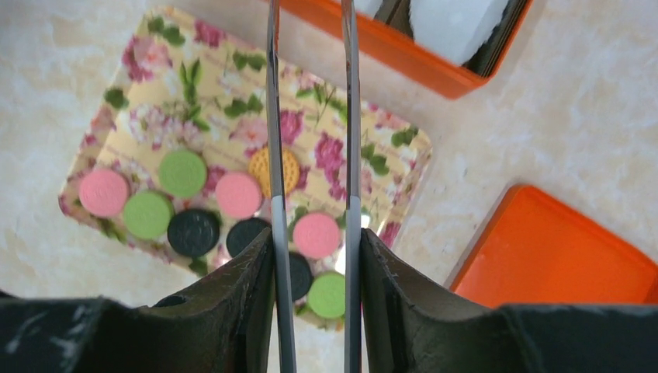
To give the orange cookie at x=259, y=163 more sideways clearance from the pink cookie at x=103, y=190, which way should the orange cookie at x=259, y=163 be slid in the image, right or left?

Right.

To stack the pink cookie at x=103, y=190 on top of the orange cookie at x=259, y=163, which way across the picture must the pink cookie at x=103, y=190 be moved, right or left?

Right.

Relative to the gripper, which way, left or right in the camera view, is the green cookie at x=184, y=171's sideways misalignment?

Left.

